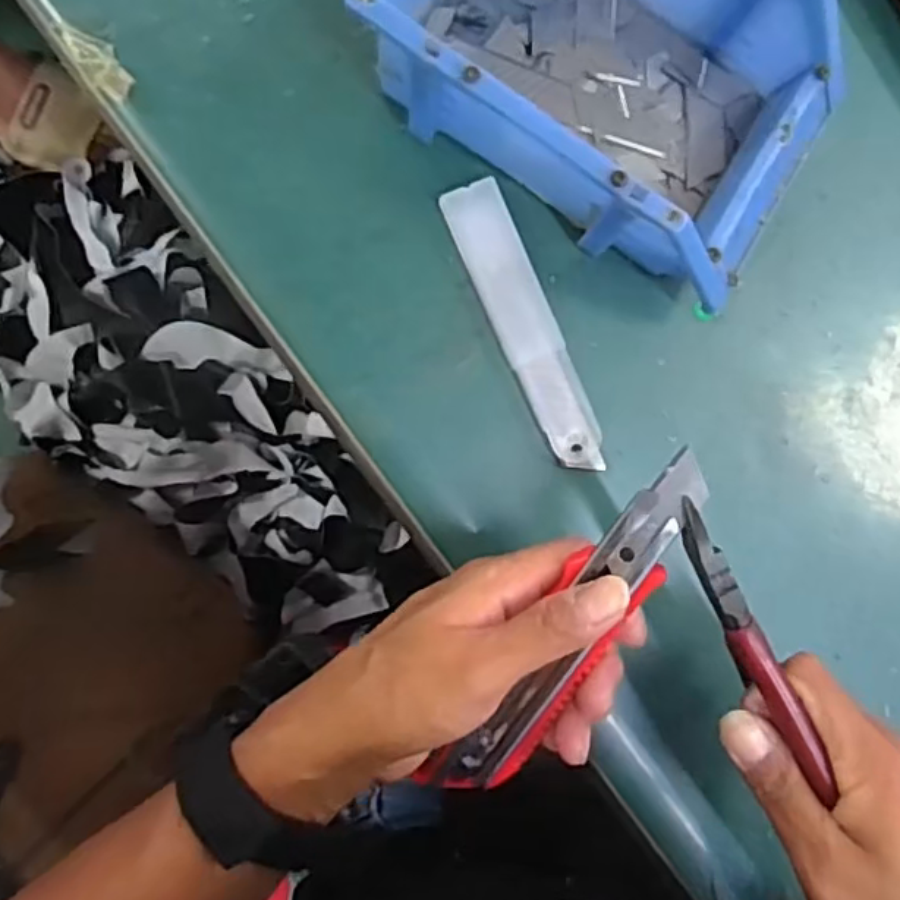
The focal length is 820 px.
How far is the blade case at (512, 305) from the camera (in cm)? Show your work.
Edge pixels: (464, 185), (586, 470)
Real size ~ 13.5 cm
Size in the image = sqrt((586 - 464)**2 + (470 - 185)**2) = 310 px
Depth = focal length * real size / size in the image = 820 * 13.5 / 310 = 35.7 cm
